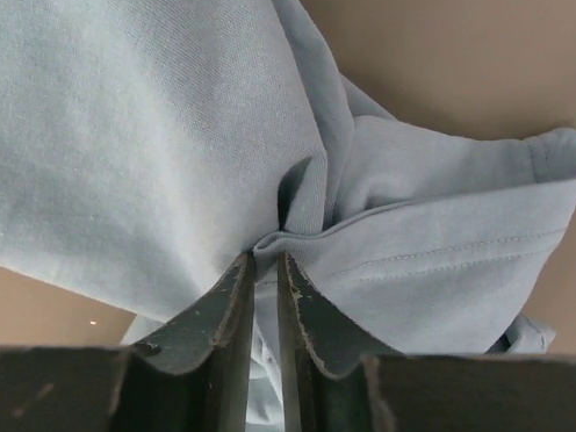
**Question:** Measure the straight-line distance from pixel (350, 127) to pixel (201, 101).
1) 13 centimeters
2) 20 centimeters
3) 9 centimeters
4) 6 centimeters
**Answer:** 4

**Question:** What's the extra depth of pixel (434, 96) beyond pixel (201, 101)?
1) 14 centimeters
2) 9 centimeters
**Answer:** 2

**Question:** Pixel (180, 181) or pixel (350, 127): which one is farther away from the camera?
1) pixel (180, 181)
2) pixel (350, 127)
**Answer:** 2

**Question:** At what distance from the camera does pixel (259, 90) appear?
1) 50 centimeters
2) 24 centimeters
3) 12 centimeters
**Answer:** 3

